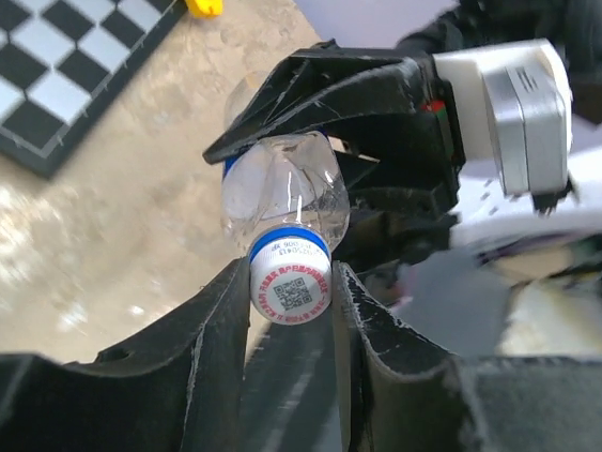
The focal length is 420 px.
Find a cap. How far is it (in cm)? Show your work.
Location: (290, 256)
Opposite edges: (290, 227), (290, 324)
Span in the image = 324 - 227 = 97 px
True span ≈ 3.3 cm
Depth = focal length · true span / span in the image = 420 · 3.3 / 97 = 14.3 cm
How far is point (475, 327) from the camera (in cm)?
70.4
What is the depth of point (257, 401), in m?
0.385
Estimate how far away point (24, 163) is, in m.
0.304
